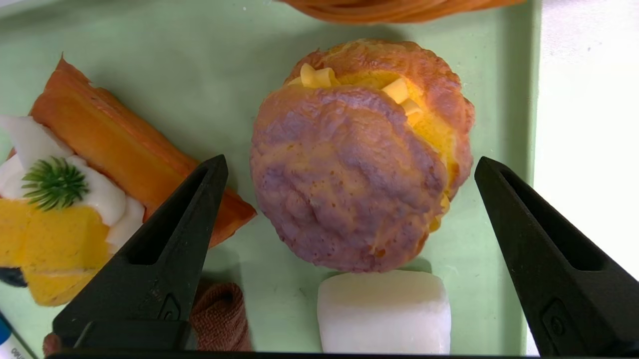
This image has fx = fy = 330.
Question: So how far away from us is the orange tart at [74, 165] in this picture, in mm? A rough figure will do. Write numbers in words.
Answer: One hundred millimetres

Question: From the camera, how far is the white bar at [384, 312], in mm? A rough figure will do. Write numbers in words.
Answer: One hundred forty-two millimetres

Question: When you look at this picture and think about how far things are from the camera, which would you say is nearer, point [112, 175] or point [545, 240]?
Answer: Point [545, 240]

